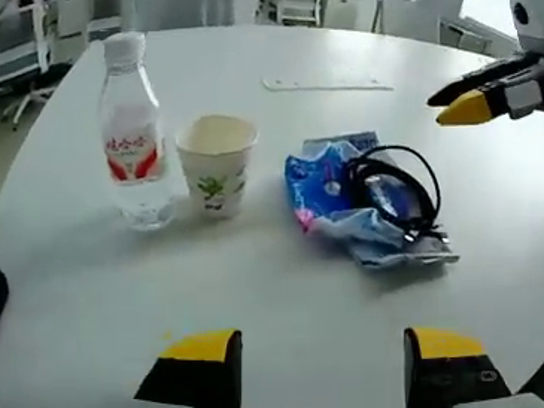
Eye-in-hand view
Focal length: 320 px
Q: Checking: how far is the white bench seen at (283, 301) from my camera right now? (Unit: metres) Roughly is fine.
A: ~0.24 metres
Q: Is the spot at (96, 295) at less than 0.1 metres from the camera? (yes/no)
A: No
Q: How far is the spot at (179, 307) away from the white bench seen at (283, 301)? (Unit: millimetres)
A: ~83 millimetres
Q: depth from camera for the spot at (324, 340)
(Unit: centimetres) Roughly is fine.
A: ~22 centimetres
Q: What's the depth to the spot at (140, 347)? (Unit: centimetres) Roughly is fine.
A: ~20 centimetres
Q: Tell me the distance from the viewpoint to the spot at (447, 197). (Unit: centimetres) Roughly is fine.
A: ~35 centimetres
